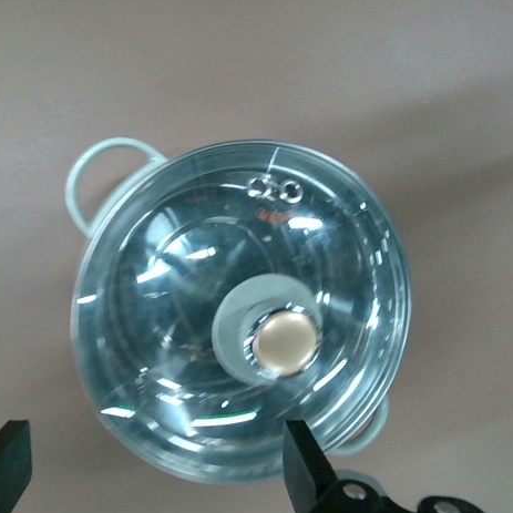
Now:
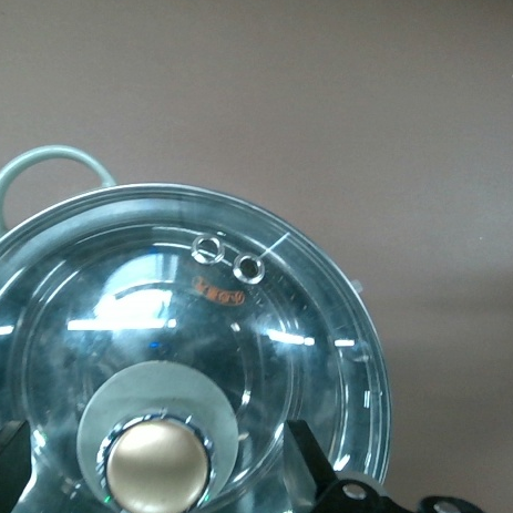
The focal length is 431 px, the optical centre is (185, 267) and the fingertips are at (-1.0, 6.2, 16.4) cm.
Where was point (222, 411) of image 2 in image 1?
[305, 295]
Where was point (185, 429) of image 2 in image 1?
[295, 312]
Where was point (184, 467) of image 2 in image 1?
[304, 334]
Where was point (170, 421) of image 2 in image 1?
[284, 311]
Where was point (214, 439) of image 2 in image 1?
[309, 314]
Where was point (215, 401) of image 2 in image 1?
[298, 290]
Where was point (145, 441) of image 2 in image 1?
[276, 327]
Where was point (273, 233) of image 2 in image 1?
[298, 159]
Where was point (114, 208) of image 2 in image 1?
[174, 177]
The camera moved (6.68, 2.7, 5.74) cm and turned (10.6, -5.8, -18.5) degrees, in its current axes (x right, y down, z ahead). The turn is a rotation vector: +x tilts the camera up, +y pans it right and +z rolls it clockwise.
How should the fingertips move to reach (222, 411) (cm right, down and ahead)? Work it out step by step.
Match in image 1: (305, 295)
Lens distortion: small
Corrected for the turn = (305, 295) rotated by (-10.6, 5.8, 18.5) degrees = (329, 425)
Shift in x = 329 - 222 = 107 px
Pixels from centre = 329 - 185 = 144 px
Depth = (focal length * move right - pixels from centre * move ahead) / shift = (431 * 6.68 - 144 * 5.74) / 107 = (2879.08 - 826.56) / 107 = 2052.52 / 107 = 19.2 cm
Right of the camera = (x - centre x) * depth / focal length = (222 - 185) * 19.2 / 431 = 1.6 cm
Down from the camera = (y - centre y) * depth / focal length = (411 - 267) * 19.2 / 431 = 6.4 cm
From the fingertips = (right, down, depth) - fingertips = (1.6, 6.4, 19.2) - (-1.0, 6.2, 16.4) = (2.6, 0.2, 2.8) cm
Between the fingers? no
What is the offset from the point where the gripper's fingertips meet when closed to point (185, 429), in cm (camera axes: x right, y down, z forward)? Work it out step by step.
Match in image 1: (295, 312)
Lens distortion: small
Corrected for the turn = (295, 312) rotated by (-10.6, 5.8, 18.5) degrees = (313, 440)
Shift in x = 313 - 185 = 128 px
Pixels from centre = 313 - 185 = 128 px
Depth = (focal length * move right - pixels from centre * move ahead) / shift = (431 * 6.68 - 128 * 5.74) / 128 = (2879.08 - 734.72) / 128 = 2144.36 / 128 = 16.8 cm
Right of the camera = (x - centre x) * depth / focal length = (185 - 185) * 16.8 / 431 = 0.0 cm
Down from the camera = (y - centre y) * depth / focal length = (429 - 267) * 16.8 / 431 = 6.3 cm
From the fingertips = (right, down, depth) - fingertips = (0.0, 6.3, 16.8) - (-1.0, 6.2, 16.4) = (1.0, 0.1, 0.4) cm
Between the fingers? yes
